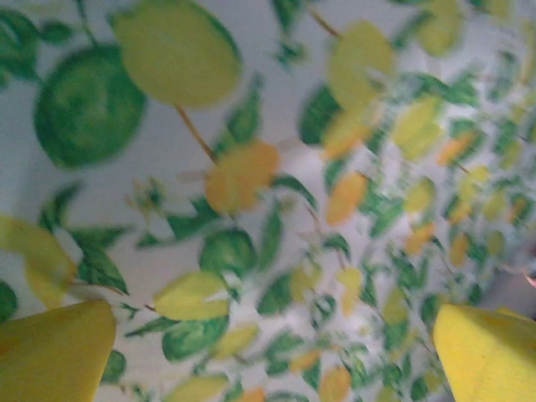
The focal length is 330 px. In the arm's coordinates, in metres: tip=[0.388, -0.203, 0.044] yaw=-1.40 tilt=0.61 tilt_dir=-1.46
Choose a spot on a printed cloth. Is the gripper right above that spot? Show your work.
Printed cloth: pixel (251, 209)
Where the gripper would land: (227, 267)
Gap right in the picture ≈ 0.011 m
Gap up in the picture ≈ 0.020 m
Picture right, in the arm's axes = (cos(yaw), sin(yaw)) = (cos(-1.40), sin(-1.40)) = (0.170, -0.985)
Picture up, in the arm's axes = (-sin(yaw), cos(yaw)) = (0.985, 0.170)
Move = gap right × picture right + gap up × picture up = 0.011 × (0.170, -0.985) + 0.020 × (0.985, 0.170) = (0.022, -0.007) m
Target = tip + move = (0.388, -0.203) + (0.022, -0.007) = (0.410, -0.210) m
Distance to move = √(0.022² + (-0.007)²) = 0.023 m
Lined up (within 0.02 m)? 0.023 ≥ 0.02, so no
